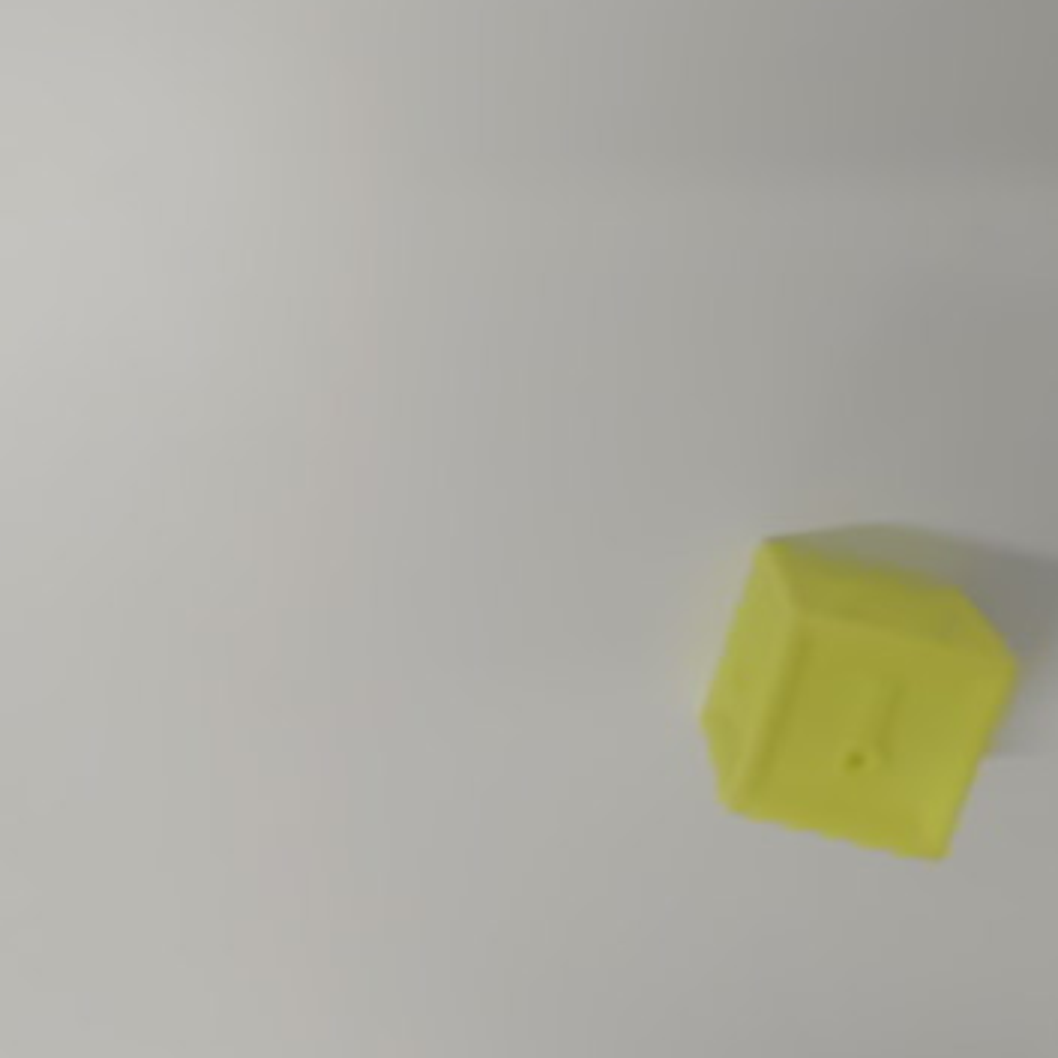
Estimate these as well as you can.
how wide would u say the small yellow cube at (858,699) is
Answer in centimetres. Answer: Edge to edge, the small yellow cube at (858,699) spans 6.7 cm.
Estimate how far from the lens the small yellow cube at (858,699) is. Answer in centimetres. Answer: Along the camera's viewing axis, the small yellow cube at (858,699) is 35.2 cm out.
